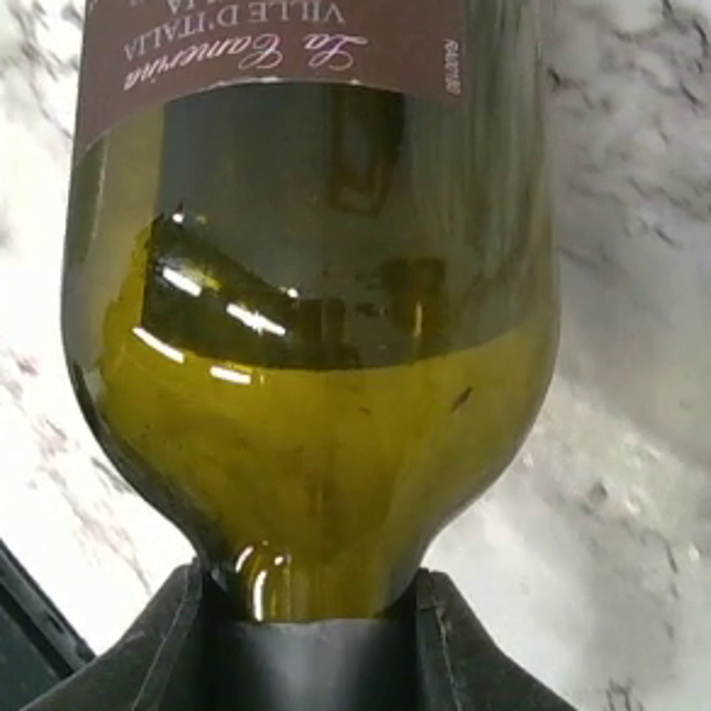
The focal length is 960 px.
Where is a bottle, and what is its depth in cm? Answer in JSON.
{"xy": [312, 290], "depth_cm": 11.4}
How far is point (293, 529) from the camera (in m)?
0.119
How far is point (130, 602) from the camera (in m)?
0.330
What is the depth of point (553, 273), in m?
0.140
